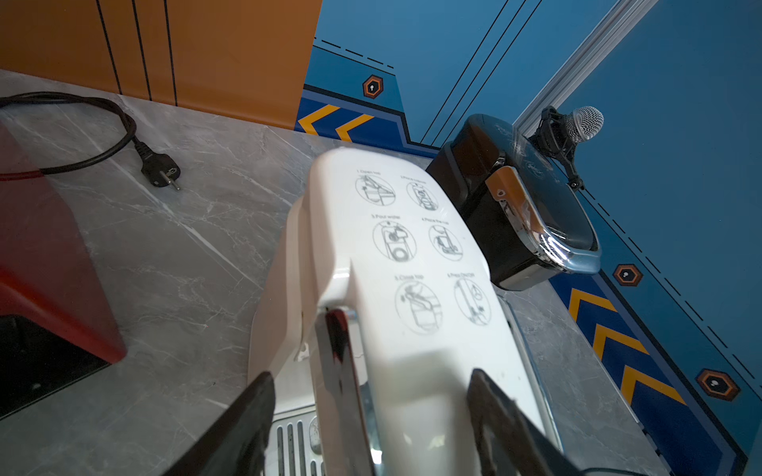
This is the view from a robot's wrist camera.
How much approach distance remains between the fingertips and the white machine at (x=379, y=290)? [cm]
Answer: 2.7 centimeters ahead.
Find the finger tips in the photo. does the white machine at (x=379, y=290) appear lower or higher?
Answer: The white machine at (x=379, y=290) is higher in the photo.
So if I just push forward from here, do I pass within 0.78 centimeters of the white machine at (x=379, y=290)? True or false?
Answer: false
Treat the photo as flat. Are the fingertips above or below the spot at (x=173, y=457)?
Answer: The fingertips appear above the spot at (x=173, y=457) in the photo.
